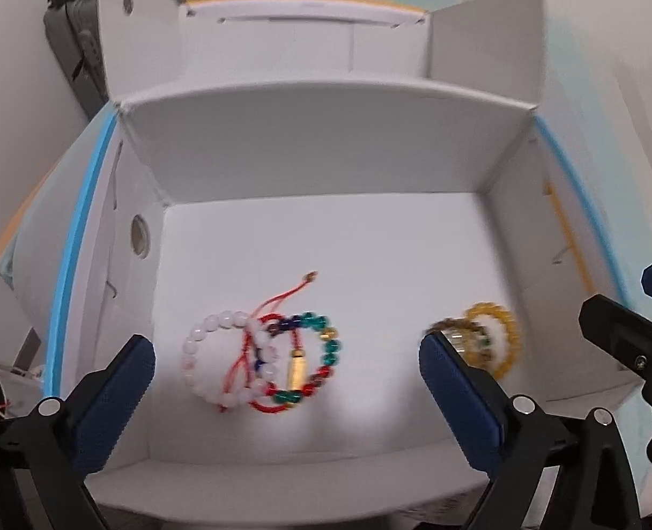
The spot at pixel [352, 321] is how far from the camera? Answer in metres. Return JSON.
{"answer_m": 0.249}
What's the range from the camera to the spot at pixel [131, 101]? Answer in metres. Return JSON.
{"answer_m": 0.172}
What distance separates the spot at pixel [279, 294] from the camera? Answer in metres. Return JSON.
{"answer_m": 0.252}
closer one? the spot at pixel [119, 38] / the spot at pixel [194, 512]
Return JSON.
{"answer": "spot at pixel [194, 512]"}
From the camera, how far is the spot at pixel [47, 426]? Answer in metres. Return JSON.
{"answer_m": 0.048}
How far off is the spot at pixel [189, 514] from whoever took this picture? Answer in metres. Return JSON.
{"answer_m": 0.096}
